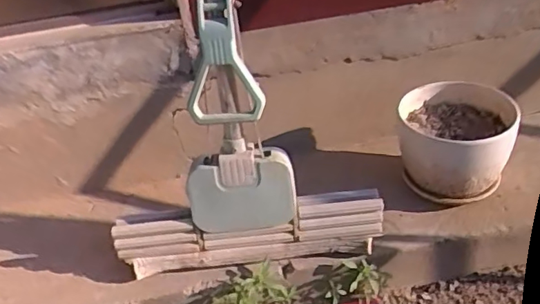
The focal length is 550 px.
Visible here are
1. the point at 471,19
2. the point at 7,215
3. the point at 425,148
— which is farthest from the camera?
the point at 7,215

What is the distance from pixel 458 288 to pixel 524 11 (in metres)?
0.439

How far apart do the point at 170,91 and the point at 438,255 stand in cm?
48.6

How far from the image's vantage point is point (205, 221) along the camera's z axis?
75.7 centimetres

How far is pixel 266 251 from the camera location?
776mm

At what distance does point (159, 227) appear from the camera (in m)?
0.766

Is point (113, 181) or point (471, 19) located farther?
point (113, 181)

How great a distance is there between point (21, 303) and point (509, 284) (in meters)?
0.698

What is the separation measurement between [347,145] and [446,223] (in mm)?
230

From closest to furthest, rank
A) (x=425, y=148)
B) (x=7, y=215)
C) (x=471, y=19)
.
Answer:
(x=425, y=148), (x=471, y=19), (x=7, y=215)

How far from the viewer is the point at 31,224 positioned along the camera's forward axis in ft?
3.060

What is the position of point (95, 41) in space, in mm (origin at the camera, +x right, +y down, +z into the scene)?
(-264, -167, 839)

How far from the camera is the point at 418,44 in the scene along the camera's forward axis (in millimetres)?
872

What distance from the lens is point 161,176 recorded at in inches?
38.54

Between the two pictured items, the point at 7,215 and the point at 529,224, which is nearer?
the point at 529,224

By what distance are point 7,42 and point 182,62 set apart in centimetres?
25.8

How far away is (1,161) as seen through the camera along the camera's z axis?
93.3 cm

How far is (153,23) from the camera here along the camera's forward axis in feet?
2.693

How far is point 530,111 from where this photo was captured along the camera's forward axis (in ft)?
3.149

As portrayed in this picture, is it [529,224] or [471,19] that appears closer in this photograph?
[529,224]

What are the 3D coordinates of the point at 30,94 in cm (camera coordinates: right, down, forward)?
(-37.7, -9.1, 86.9)

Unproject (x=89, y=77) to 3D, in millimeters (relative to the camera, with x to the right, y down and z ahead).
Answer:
(-281, -117, 861)

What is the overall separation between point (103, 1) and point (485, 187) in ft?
2.083
